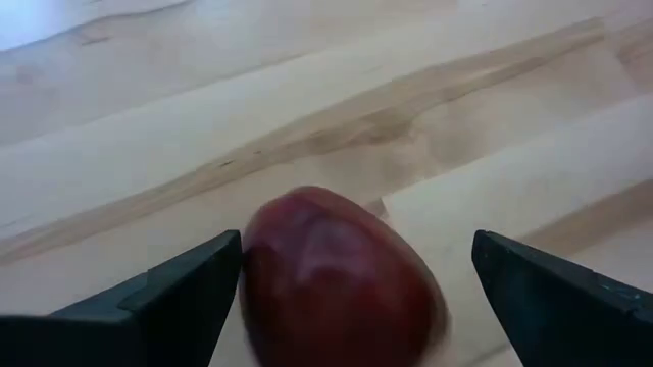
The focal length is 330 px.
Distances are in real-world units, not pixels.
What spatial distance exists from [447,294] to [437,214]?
3.9 centimetres

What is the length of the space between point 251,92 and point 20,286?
13.7 cm

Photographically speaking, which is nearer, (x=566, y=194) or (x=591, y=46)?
(x=566, y=194)

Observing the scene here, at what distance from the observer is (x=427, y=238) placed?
16.4 centimetres

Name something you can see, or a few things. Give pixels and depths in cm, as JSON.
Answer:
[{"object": "maroon pepper", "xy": [337, 280], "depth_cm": 10.4}]

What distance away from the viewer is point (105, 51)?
0.174 metres

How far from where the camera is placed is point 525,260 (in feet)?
0.267

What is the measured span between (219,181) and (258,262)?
63 mm

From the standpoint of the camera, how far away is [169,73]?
0.173 meters

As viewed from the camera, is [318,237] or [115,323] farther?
[318,237]

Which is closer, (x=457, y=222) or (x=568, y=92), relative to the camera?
(x=457, y=222)

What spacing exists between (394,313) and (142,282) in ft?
0.239

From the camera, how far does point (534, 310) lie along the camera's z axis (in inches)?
3.12

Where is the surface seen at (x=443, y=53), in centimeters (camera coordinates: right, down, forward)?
(6.6, -7.7, 18.9)

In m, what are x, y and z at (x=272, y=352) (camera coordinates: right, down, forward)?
(-0.018, 0.054, 0.106)

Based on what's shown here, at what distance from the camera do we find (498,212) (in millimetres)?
170

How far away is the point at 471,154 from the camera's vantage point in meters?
0.176

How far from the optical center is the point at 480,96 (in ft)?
0.606
